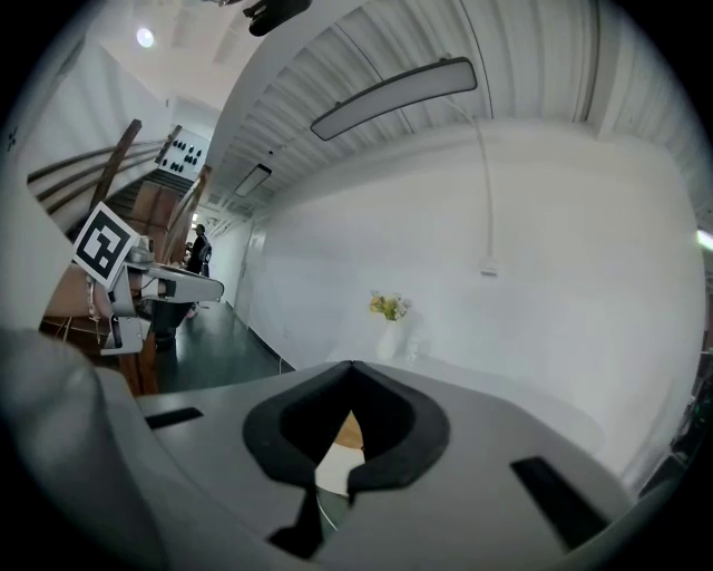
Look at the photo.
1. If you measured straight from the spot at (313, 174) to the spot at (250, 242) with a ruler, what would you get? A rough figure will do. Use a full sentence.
distance from the spot at (313, 174) to the spot at (250, 242) is roughly 2.2 metres
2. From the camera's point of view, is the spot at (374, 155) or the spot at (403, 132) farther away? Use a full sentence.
Between the spot at (374, 155) and the spot at (403, 132), the one that lies farther from the camera is the spot at (374, 155).
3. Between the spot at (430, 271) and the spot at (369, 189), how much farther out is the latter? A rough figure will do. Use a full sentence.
Depth-wise, the spot at (369, 189) exceeds the spot at (430, 271) by 0.4 metres.
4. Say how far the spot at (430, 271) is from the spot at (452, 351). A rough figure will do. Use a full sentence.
The segment joining the spot at (430, 271) and the spot at (452, 351) has a length of 0.5 metres.
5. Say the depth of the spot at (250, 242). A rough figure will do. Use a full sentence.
The spot at (250, 242) appears at a camera distance of 3.3 metres.
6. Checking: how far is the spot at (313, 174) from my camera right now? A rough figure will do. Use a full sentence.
The spot at (313, 174) appears at a camera distance of 2.1 metres.
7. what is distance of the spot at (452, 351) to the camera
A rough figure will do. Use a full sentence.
The spot at (452, 351) has a depth from the camera of 0.8 metres.
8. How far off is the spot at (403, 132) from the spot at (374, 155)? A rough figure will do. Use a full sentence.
The vector from the spot at (374, 155) to the spot at (403, 132) has a length of 0.4 metres.
